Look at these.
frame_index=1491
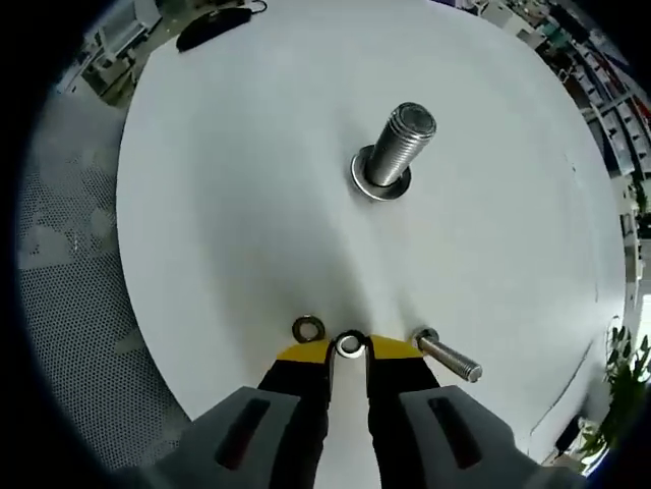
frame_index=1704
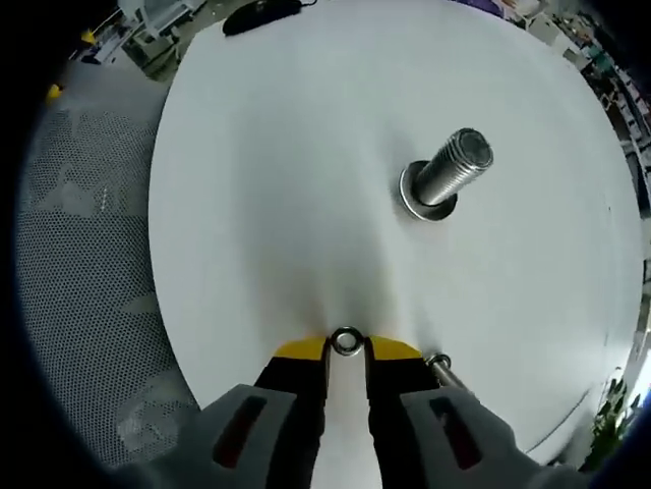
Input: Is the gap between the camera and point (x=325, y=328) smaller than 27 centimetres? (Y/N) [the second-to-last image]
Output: Y.
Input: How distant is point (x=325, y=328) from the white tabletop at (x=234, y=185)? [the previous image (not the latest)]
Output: Looks like 11.1 centimetres.
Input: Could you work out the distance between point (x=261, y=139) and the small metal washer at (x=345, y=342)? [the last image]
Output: Roughly 14.9 centimetres.
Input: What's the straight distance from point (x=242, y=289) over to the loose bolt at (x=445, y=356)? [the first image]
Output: About 12.2 centimetres apart.
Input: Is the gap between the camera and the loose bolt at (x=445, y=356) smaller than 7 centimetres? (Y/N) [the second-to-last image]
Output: N.
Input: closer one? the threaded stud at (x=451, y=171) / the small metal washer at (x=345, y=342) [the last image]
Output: The threaded stud, I think.
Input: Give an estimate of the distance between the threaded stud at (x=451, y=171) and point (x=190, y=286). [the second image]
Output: I'd say 17.4 centimetres.
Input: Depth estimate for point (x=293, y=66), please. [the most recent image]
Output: Maybe 14.2 centimetres.
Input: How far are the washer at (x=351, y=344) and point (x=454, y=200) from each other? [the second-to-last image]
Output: The distance is about 12.4 centimetres.
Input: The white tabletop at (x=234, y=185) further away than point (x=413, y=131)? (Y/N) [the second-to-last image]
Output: Y.
